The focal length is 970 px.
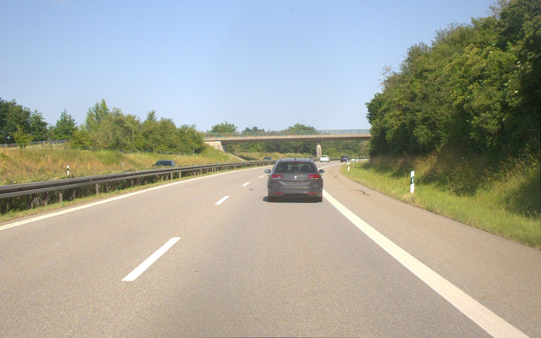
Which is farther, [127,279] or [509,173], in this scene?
[509,173]

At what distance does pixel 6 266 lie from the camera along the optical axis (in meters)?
12.7

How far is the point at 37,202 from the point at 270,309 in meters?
18.2

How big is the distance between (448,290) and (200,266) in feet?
11.8

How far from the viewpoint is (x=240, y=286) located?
36.5 feet

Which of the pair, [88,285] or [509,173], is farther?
[509,173]

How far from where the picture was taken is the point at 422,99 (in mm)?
70498

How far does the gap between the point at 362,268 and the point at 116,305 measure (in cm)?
429

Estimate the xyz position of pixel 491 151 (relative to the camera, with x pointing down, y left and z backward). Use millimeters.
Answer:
(-680, -10563, -45687)

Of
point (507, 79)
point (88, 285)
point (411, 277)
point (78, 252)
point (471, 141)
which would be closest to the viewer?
point (88, 285)

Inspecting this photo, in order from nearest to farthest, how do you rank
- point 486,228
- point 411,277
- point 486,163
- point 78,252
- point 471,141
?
1. point 411,277
2. point 78,252
3. point 486,228
4. point 486,163
5. point 471,141

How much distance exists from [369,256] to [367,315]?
5445 mm

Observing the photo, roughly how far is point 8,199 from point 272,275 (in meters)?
13.5

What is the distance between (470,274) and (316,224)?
856cm

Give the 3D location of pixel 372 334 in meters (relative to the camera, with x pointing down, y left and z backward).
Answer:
(1.44, -0.89, -8.26)

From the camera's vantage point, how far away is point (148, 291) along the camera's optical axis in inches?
415

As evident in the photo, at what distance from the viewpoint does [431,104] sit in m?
61.8

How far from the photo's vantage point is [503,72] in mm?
41123

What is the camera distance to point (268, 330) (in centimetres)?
837

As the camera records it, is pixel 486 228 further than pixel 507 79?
No

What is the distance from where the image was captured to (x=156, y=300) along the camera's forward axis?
9.89 m

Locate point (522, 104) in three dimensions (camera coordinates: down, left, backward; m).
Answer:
(-2.38, -10.04, -38.19)

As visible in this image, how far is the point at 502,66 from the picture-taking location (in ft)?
134
